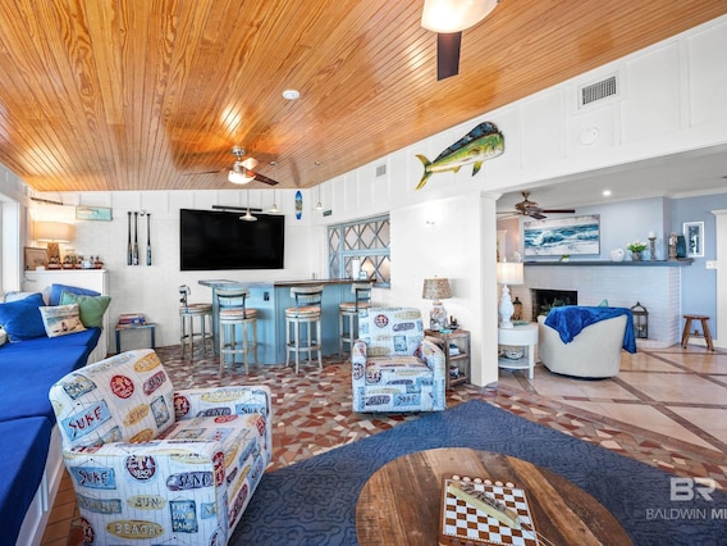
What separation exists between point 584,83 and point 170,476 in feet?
12.6

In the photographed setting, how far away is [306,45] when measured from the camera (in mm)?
2339

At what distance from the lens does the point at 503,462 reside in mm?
1757

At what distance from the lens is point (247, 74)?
2651mm

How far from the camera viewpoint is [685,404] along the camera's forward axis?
3.38 m

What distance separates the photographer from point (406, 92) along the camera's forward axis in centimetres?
310

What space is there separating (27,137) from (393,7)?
3943 mm

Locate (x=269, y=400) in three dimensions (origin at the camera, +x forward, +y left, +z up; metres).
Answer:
(2.30, 0.61, -0.83)

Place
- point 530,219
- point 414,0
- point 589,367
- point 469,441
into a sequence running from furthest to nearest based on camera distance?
point 530,219 → point 589,367 → point 469,441 → point 414,0

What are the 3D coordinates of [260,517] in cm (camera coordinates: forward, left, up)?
(197, 57, -135)

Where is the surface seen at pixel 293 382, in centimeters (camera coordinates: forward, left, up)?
(415, 82, -128)

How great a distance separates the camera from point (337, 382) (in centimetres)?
412

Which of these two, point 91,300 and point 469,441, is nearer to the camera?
point 469,441

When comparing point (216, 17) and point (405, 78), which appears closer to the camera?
point (216, 17)

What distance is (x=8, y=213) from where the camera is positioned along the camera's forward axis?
15.4 feet

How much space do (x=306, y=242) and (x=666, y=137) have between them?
583 cm

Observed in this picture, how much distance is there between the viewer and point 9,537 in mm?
1203

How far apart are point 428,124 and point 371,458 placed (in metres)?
3.33

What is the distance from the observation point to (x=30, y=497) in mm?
1457

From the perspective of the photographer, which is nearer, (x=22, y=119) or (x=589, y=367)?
(x=22, y=119)

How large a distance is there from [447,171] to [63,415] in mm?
3963

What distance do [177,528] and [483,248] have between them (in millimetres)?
3475

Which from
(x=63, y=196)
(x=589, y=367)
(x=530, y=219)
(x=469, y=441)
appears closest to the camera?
(x=469, y=441)
